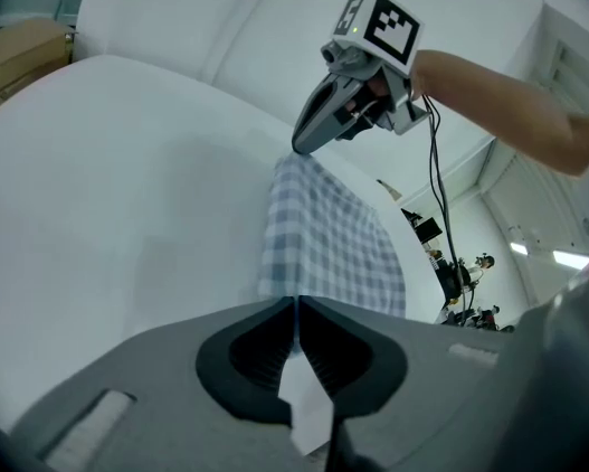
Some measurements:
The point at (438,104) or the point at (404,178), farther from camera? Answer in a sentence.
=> Of the point at (438,104) and the point at (404,178), the one sitting further away is the point at (404,178).
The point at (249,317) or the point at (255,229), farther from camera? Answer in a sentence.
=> Of the point at (249,317) and the point at (255,229), the one sitting further away is the point at (255,229).
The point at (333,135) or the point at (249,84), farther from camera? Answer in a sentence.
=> Of the point at (333,135) and the point at (249,84), the one sitting further away is the point at (249,84).
